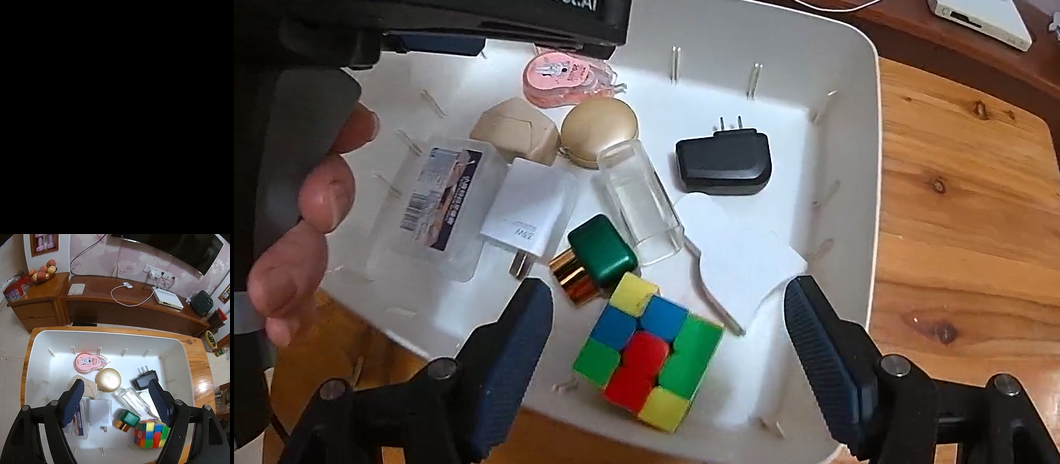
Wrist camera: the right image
Input: Find the depth of the pink tape dispenser at pixel (564, 78).
Output: 28.9 cm
Input: Is the black plug adapter at pixel (724, 161)'s width bigger than 4 cm?
Output: yes
Input: please estimate depth for the gold round compact at pixel (600, 122)
Output: 27.1 cm
